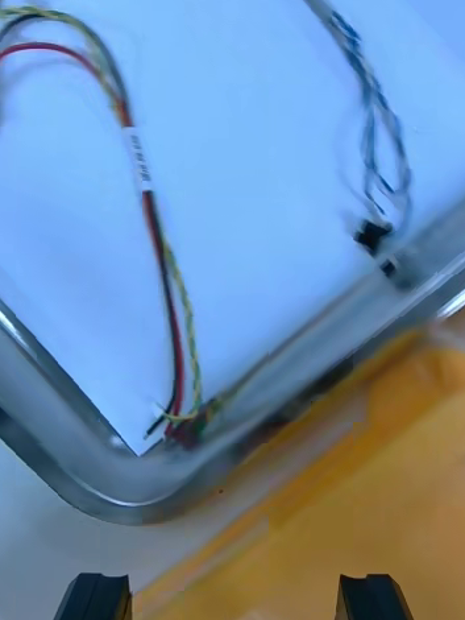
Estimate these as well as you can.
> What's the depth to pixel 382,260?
0.198 m
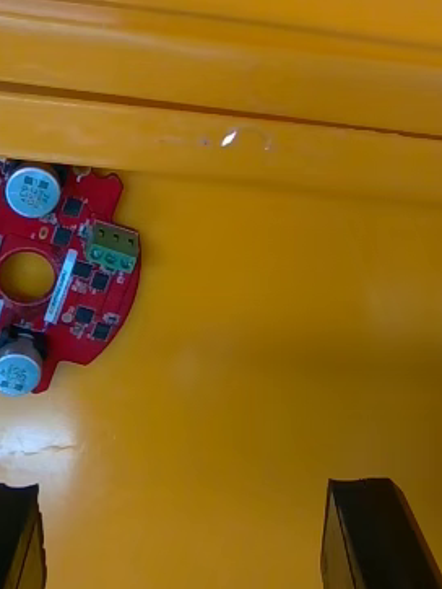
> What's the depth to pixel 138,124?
0.140 m
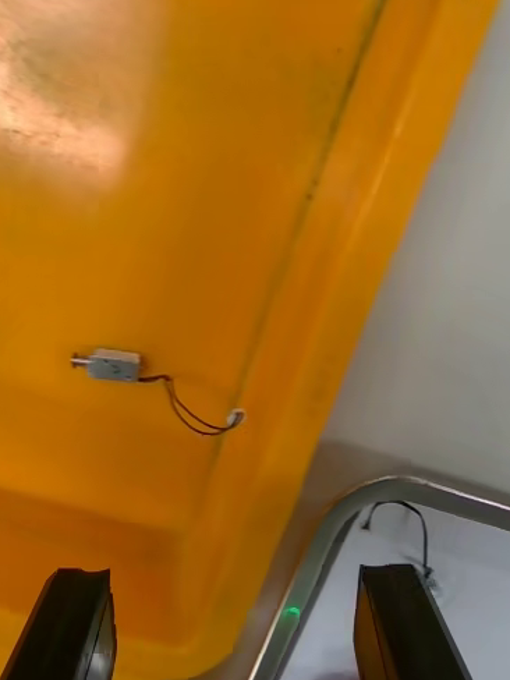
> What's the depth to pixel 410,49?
0.175 m
